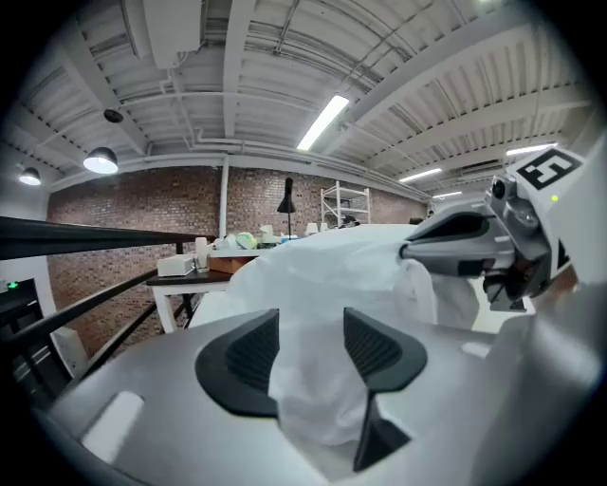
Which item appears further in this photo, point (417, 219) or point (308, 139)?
point (417, 219)

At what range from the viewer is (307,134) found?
70.95 inches

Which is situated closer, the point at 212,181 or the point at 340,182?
the point at 212,181

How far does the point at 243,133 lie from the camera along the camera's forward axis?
2295 millimetres

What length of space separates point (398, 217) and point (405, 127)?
329.8cm

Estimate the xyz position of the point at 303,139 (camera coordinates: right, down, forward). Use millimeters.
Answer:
(-68, -1520, 1906)

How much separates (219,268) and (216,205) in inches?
92.17

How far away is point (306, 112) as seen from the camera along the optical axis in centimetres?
194.6

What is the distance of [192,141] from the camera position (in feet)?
6.047

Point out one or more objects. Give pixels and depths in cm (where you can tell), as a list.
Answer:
- white shelving rack (346, 204)
- black railing (77, 236)
- brick wall (124, 219)
- strip light (322, 122): 157.1 cm

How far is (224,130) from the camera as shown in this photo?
210.3cm

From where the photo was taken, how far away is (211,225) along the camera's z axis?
2.399 metres

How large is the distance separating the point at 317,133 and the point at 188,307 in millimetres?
2579

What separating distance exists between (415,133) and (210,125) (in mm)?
4089

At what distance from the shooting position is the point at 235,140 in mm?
2044

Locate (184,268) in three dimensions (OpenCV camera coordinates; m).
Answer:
(-0.579, 0.134, 0.548)

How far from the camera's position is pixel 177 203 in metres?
2.112

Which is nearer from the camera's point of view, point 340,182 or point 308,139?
point 308,139
